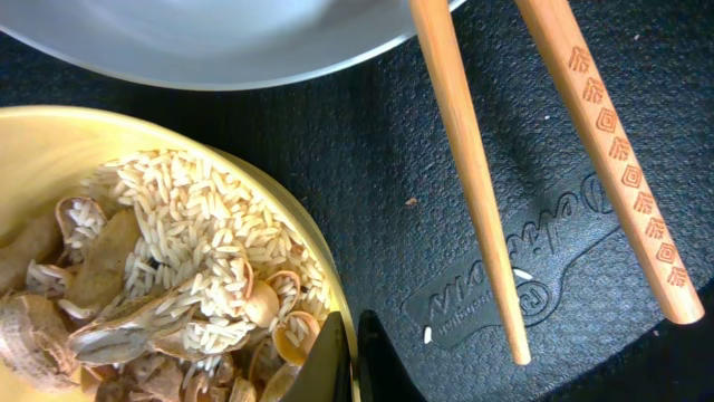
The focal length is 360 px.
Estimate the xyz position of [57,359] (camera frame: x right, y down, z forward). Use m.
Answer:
(-0.089, 0.046, 0.106)

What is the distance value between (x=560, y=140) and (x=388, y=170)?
0.175ft

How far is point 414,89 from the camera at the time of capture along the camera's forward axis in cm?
10.6

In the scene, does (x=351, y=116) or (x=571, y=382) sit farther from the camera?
(x=571, y=382)

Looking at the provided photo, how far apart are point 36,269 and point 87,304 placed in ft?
0.065

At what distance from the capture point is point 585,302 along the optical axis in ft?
0.414

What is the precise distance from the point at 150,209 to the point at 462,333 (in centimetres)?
11.3

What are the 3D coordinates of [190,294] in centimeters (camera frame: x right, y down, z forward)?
(-5.0, 2.7, 10.7)

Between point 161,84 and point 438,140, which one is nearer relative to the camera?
point 161,84

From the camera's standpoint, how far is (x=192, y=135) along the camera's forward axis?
11.1 centimetres

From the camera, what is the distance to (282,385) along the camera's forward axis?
0.364ft

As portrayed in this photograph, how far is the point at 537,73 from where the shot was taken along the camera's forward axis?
0.343 feet

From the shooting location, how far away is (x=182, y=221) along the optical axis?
0.109 m

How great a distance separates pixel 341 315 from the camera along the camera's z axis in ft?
0.288

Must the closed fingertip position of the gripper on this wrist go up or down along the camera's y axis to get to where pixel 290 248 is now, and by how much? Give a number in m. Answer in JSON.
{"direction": "up", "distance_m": 0.019}

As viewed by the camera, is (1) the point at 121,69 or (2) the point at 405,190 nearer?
(1) the point at 121,69

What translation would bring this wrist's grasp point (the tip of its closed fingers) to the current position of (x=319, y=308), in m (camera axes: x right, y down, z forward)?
(-0.011, -0.001, 0.017)

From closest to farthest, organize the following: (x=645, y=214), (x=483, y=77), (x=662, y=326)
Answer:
(x=645, y=214) → (x=483, y=77) → (x=662, y=326)

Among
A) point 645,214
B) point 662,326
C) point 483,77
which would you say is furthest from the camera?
point 662,326

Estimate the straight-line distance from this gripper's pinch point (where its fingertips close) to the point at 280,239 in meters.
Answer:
0.035

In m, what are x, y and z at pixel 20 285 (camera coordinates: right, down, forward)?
(-0.102, 0.025, 0.109)

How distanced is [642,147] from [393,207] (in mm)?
78

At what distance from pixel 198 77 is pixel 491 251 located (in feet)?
0.269

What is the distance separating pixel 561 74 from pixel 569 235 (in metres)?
0.063

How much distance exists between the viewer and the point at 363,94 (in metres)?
0.107

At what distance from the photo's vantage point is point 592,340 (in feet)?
0.428

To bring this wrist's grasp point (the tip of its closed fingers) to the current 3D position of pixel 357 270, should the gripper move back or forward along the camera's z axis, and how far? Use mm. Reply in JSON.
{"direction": "forward", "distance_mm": 29}
